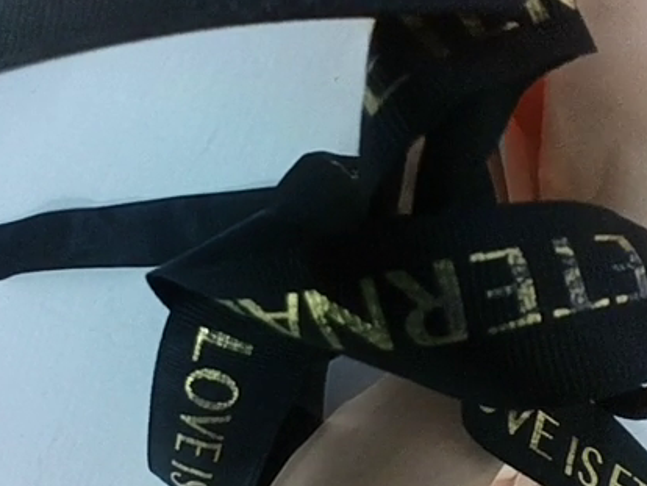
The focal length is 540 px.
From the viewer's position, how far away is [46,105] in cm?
21.7

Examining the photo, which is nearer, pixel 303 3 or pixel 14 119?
pixel 303 3

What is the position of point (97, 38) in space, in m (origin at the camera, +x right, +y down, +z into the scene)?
(-0.018, -0.017, 0.039)

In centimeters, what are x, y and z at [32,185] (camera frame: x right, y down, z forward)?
(-12.6, -2.6, 21.1)

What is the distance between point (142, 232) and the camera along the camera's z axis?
0.625 feet

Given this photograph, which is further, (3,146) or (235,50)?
(3,146)

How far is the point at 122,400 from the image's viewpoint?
18.1 centimetres

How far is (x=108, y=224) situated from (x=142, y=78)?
61mm

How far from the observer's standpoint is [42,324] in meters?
0.20

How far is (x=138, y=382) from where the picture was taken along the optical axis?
181mm

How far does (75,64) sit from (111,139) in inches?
1.93

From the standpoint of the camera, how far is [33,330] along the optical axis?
0.20 meters

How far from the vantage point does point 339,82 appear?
7.16 inches

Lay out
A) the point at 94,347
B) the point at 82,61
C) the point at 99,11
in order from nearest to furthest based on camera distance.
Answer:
the point at 99,11 < the point at 94,347 < the point at 82,61

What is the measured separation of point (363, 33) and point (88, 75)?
0.12m

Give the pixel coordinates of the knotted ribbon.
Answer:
(455,289)

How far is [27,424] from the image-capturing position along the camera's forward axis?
7.52 inches

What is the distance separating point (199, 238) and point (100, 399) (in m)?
0.07
